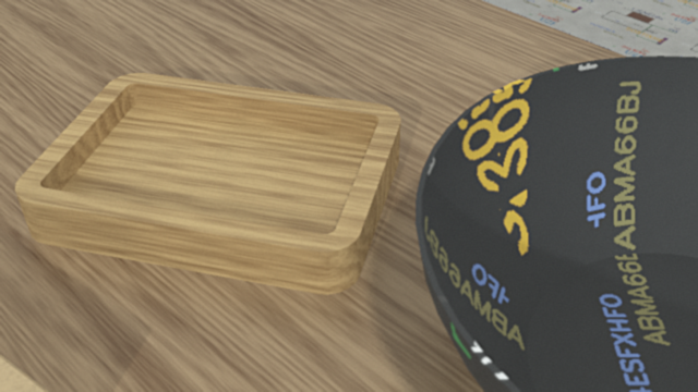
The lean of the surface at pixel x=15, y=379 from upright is 90°.
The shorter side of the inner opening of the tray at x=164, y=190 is 6.1 centimetres.
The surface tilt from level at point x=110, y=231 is 90°.
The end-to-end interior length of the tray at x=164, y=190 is 9.0 centimetres.
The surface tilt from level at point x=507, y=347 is 47°.
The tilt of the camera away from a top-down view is 51°.
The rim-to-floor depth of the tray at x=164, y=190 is 0.9 centimetres.
